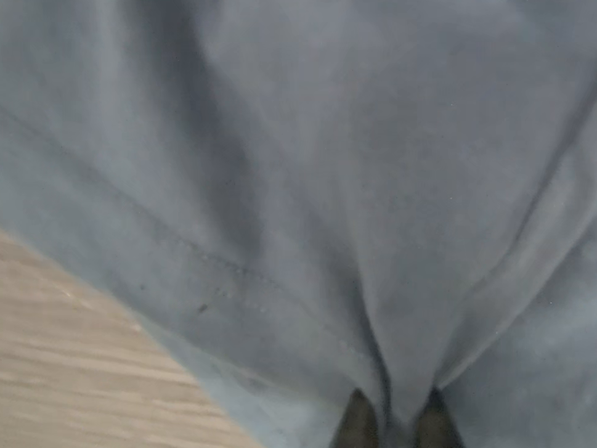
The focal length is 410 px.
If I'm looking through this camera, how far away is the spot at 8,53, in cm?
10.0 centimetres
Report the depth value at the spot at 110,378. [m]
0.136 metres
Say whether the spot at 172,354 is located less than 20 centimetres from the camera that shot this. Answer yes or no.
yes
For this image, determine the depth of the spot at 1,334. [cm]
14.3 centimetres
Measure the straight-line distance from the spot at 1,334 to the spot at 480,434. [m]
0.134 metres
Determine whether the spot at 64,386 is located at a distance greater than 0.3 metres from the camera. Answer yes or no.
no
